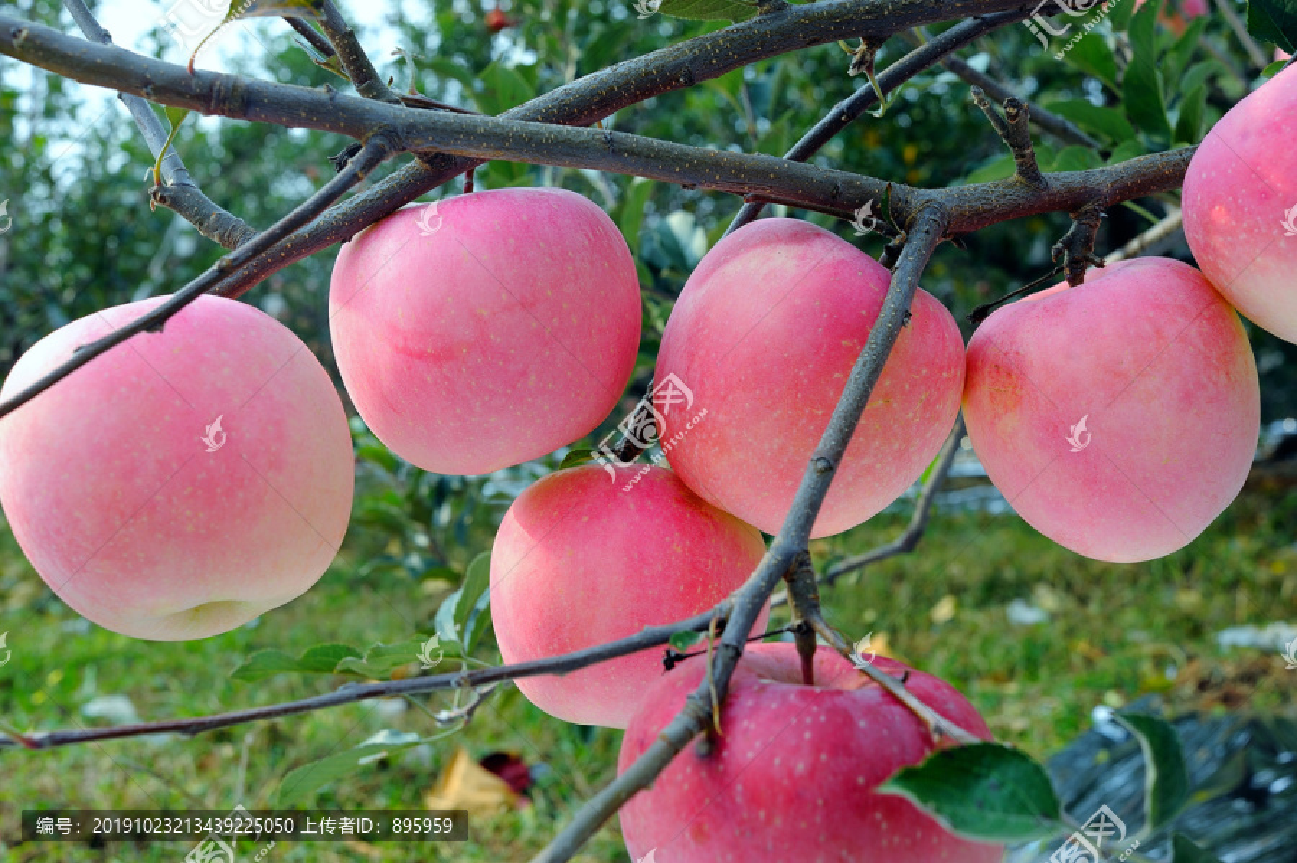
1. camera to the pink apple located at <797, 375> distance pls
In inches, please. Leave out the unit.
14.4
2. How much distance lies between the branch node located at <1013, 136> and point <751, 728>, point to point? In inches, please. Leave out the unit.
7.2
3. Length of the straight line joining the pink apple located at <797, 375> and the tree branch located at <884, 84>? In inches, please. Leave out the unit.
5.5
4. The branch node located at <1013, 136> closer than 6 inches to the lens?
No
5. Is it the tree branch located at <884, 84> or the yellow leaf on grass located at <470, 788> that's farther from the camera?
yellow leaf on grass
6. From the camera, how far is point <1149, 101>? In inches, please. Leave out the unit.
22.8
